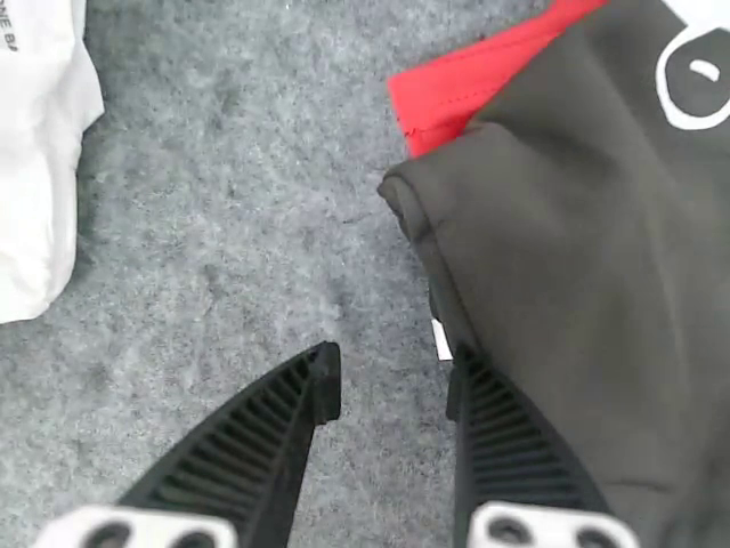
Input: Is the red shirt located at [479, 69] nearer to the camera than the black shirt located at [570, 228], or the other way round?
Output: The black shirt
Input: Could you check if pixel [455, 61] is closer to the camera than 0.08 meters?
Output: No
Input: From this vantage point, how far off is pixel [39, 235] (m)?
Output: 0.166 meters
